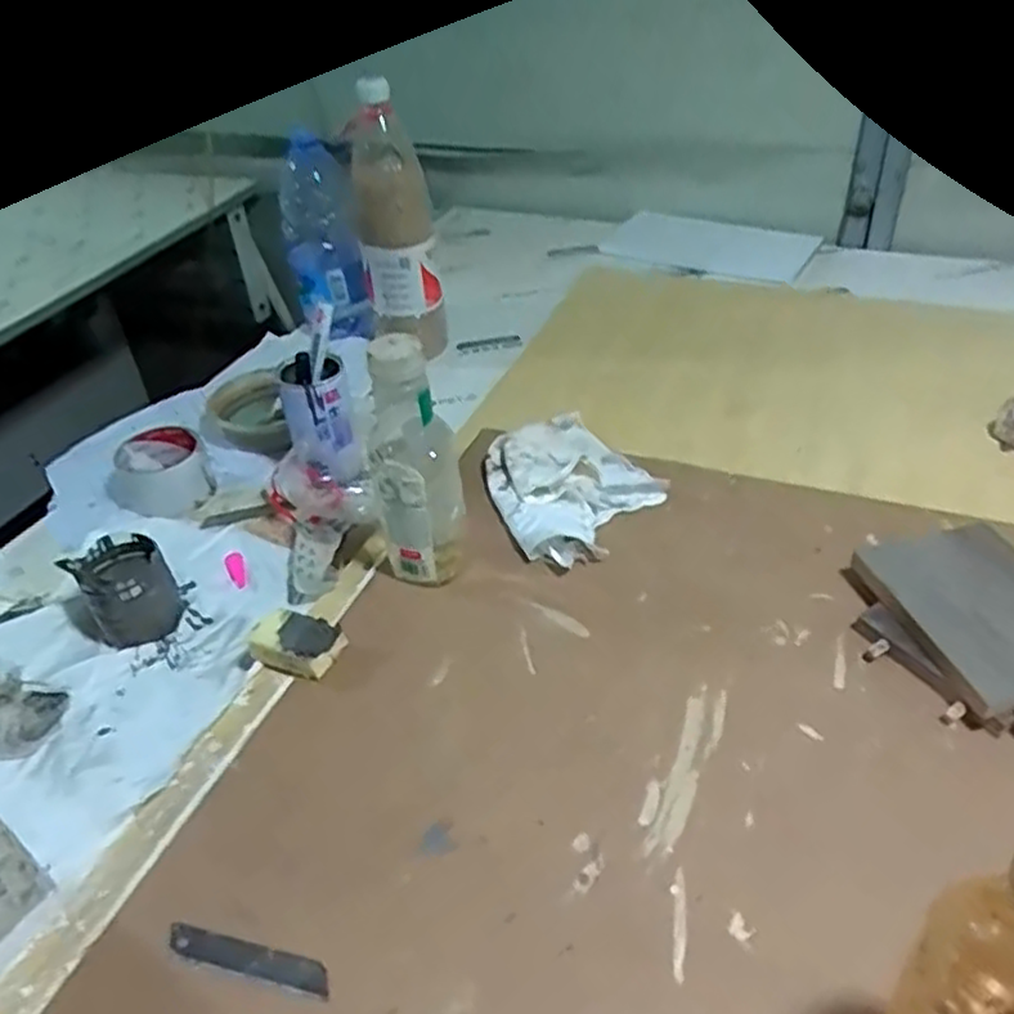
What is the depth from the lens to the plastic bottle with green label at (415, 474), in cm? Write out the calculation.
Edge pixels: (394, 333), (431, 584)
Physical size across the view ≈ 19.3 cm
Size in the image = √((431 − 394)² + (584 − 333)²) = 254 px
Focal length ≈ 820 px
Distance from the camera = focal length × physical size ÷ size in the image = 820 × 19.3 ÷ 254 = 62.3 cm
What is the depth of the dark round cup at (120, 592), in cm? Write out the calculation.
Edge pixels: (99, 538), (155, 642)
Physical size across the view ≈ 9.5 cm
Size in the image = √((155 − 99)² + (642 − 538)²) = 118 px
Distance from the camera = focal length × physical size ÷ size in the image = 820 × 9.5 ÷ 118 = 66.0 cm
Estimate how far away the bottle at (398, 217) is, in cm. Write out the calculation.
Edge pixels: (387, 82), (424, 355)
Physical size across the view ≈ 31.5 cm
Size in the image = √((424 − 387)² + (355 − 82)²) = 275 px
Distance from the camera = focal length × physical size ÷ size in the image = 820 × 31.5 ÷ 275 = 93.9 cm
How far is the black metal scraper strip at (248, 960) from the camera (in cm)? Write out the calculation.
Edge pixels: (169, 935), (329, 982)
Physical size across the view ≈ 9.0 cm
Size in the image = √((329 − 169)² + (982 − 935)²) = 167 px
Distance from the camera = focal length × physical size ÷ size in the image = 820 × 9.0 ÷ 167 = 44.2 cm
